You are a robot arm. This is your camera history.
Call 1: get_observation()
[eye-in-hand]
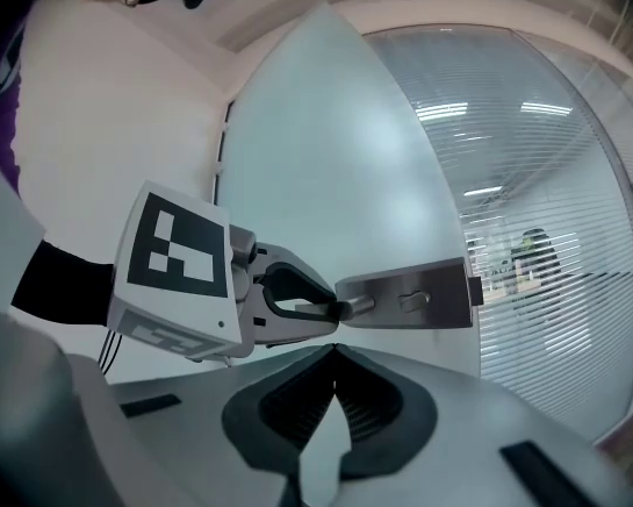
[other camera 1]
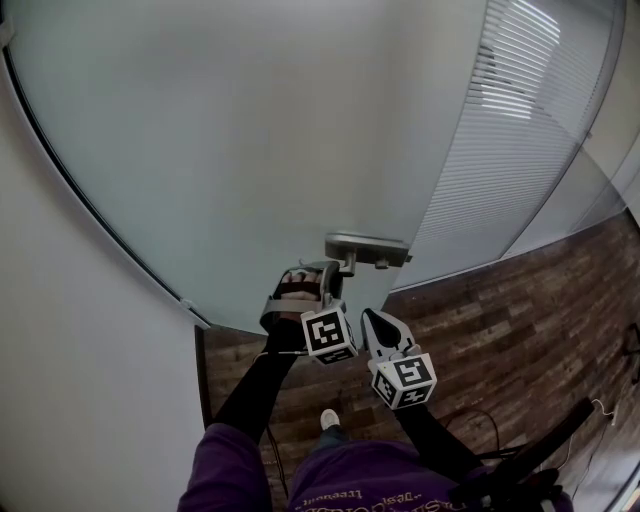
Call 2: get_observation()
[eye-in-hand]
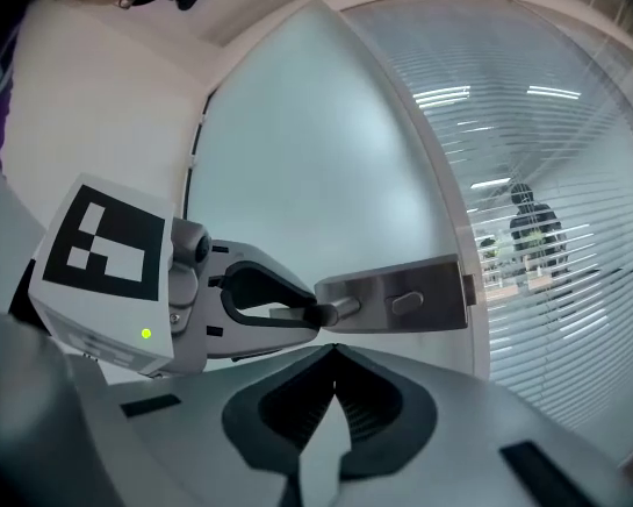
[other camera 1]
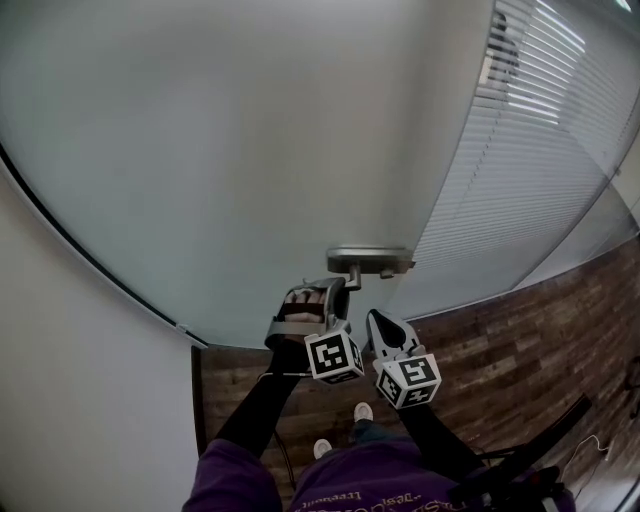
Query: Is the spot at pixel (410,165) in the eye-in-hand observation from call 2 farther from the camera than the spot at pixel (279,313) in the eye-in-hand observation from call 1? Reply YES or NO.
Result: YES
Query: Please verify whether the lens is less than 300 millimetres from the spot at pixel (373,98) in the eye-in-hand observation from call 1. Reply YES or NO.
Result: NO
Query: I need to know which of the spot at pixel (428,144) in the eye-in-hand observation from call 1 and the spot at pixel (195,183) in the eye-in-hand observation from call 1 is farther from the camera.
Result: The spot at pixel (195,183) in the eye-in-hand observation from call 1
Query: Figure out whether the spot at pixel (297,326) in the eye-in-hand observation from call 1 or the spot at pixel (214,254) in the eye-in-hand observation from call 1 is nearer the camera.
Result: The spot at pixel (214,254) in the eye-in-hand observation from call 1
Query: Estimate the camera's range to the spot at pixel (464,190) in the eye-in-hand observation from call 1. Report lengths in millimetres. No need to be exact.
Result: Approximately 390 millimetres
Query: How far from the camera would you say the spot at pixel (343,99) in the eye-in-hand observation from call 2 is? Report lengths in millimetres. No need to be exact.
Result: Approximately 421 millimetres
